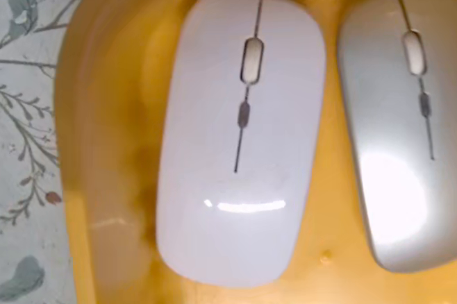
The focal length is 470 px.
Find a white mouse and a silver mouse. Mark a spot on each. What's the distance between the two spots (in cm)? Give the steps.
White mouse: at (246, 78), depth ≈ 14.9 cm
Silver mouse: at (408, 55), depth ≈ 16.0 cm
Offset across the image ≈ 5.5 cm
Depth offset = 16.0 - 14.9 = 1.1 cm
Straight-line distance = √(offset across the image² + depth offset²) = √(5.5² + 1.1²) = 5.6 cm
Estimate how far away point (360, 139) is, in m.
0.164
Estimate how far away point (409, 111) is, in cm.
16.2
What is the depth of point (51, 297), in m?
0.202
